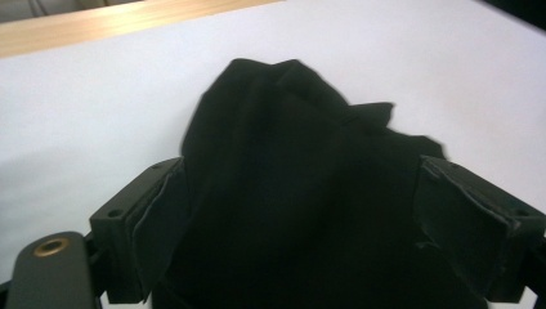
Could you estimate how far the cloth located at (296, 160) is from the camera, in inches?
around 7.4 in

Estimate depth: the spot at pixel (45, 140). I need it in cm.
around 19.5 cm

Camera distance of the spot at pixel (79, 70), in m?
around 0.242 m

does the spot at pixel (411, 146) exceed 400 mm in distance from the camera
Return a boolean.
false

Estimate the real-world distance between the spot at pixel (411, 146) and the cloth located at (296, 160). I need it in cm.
around 10.1 cm

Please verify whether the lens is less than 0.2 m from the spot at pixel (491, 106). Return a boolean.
false

